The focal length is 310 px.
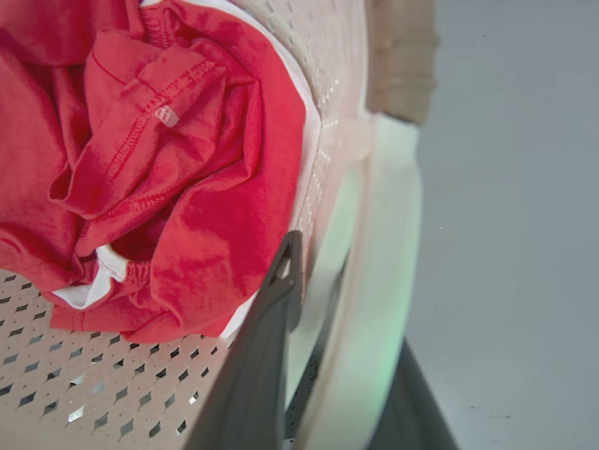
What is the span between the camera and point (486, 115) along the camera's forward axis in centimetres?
39.1

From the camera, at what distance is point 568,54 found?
36.5 centimetres

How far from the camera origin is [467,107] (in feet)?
1.28

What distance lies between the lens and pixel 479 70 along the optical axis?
0.38 m

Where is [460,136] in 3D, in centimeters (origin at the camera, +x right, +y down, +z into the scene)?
(21.4, -11.8, 39.9)

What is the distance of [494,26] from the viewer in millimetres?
365

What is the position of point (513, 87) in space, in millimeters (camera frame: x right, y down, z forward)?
(278, -179, 381)

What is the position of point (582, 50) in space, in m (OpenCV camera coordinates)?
(0.364, -0.225, 0.362)

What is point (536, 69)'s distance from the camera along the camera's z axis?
37.4 centimetres

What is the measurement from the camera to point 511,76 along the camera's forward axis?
37.8 cm

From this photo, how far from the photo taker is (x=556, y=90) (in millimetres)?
377

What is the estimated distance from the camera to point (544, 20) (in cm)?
35.9
